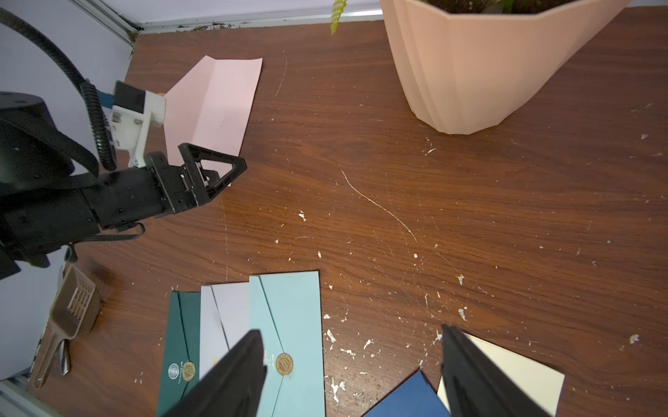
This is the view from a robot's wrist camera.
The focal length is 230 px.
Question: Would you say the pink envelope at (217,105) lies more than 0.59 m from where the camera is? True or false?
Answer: False

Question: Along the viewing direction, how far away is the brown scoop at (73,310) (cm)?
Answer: It's 37.7 cm away.

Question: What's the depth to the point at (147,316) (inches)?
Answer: Roughly 15.0 in from the viewpoint.

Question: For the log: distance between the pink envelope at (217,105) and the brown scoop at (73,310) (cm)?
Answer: Roughly 40.3 cm.

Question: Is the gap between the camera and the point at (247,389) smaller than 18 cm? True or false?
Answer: True

